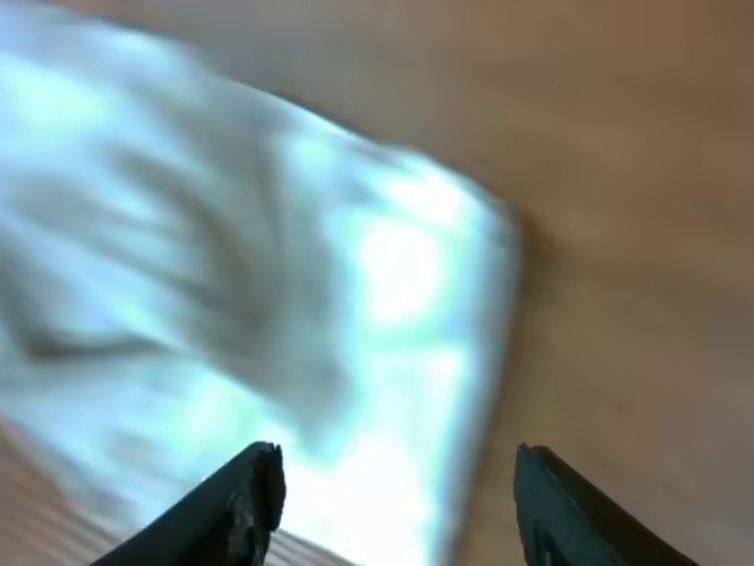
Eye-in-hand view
In the left-right direction, the blurred white cloth @ [217, 283] is displaced from the claw by 0.075 m left.
The axial distance from the jaws to the blurred white cloth @ [217, 283] is 0.118 m.
